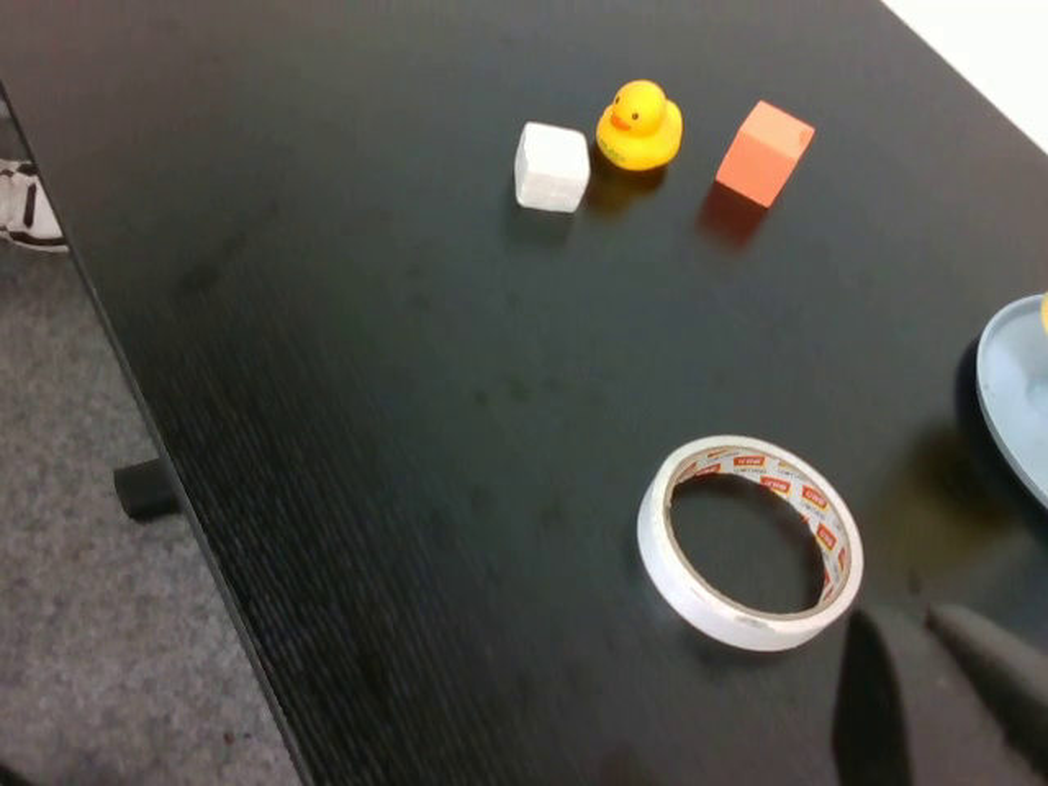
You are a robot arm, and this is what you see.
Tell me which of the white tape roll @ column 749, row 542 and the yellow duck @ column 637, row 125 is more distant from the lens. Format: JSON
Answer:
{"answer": "yellow duck"}
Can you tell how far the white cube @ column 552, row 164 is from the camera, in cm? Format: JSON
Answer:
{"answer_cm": 47.4}
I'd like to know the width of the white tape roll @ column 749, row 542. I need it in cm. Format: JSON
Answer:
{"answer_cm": 8.6}
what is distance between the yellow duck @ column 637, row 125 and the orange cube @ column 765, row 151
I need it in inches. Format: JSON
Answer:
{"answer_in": 2.7}
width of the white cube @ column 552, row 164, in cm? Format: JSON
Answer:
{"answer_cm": 3.7}
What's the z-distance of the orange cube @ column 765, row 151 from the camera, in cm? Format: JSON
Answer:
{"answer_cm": 51.1}
